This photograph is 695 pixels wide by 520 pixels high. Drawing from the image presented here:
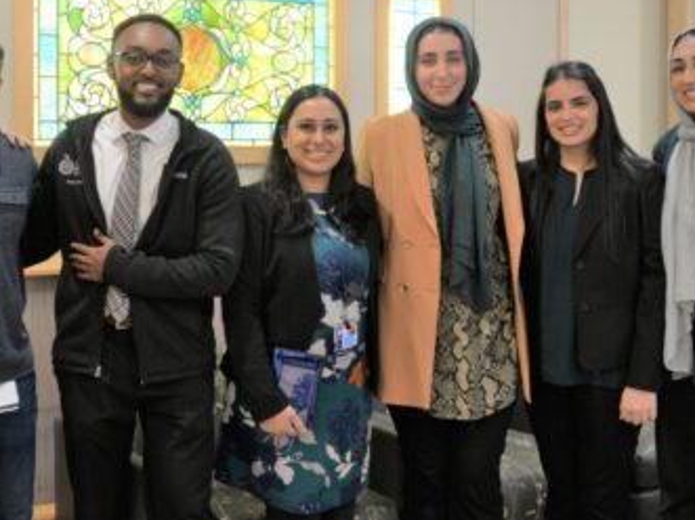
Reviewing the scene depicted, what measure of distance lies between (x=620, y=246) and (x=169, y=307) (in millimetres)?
1066

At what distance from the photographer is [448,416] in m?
2.45

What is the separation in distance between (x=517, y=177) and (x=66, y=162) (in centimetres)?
110

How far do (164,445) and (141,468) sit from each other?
20 centimetres

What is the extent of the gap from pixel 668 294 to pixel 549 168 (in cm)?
42

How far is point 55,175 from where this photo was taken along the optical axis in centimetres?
223

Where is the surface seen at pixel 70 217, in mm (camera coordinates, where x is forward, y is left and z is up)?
(2179, 612, 95)

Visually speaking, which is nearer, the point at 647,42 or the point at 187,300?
the point at 187,300

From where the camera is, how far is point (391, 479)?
2.96 metres

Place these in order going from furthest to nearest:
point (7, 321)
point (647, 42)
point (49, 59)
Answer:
point (647, 42)
point (49, 59)
point (7, 321)

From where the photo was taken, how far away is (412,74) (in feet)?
8.29

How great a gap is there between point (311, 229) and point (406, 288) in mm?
286

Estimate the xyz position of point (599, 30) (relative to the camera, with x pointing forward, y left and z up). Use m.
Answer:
(4.61, -1.10, 1.01)

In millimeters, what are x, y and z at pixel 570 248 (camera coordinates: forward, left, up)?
(2470, -521, 28)

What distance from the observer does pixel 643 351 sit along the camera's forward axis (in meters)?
2.42

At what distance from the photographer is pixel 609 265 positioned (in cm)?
245

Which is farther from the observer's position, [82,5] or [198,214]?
[82,5]

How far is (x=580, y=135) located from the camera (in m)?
2.49

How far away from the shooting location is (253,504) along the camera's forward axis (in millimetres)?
2694

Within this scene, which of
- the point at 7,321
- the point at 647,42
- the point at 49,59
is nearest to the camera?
the point at 7,321

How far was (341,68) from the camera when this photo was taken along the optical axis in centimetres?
371

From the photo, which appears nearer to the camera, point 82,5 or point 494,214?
point 494,214

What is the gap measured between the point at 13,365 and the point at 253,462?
60 centimetres
